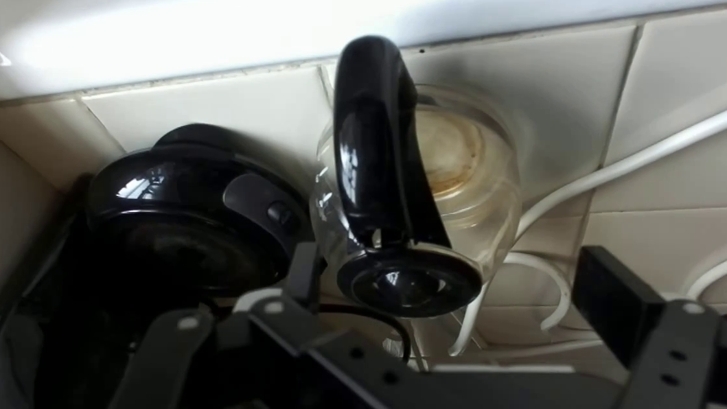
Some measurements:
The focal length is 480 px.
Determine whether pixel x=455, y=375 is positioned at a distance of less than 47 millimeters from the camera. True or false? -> false
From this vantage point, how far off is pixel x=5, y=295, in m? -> About 0.286 meters from the camera.
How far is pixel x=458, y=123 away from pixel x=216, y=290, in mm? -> My estimate is 234 millimeters.
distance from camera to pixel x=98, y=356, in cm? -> About 31.6 centimeters from the camera.
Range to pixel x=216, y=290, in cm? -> Looks like 37.6 centimeters.
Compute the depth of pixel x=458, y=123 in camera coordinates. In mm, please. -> Roughly 259 millimeters from the viewpoint.
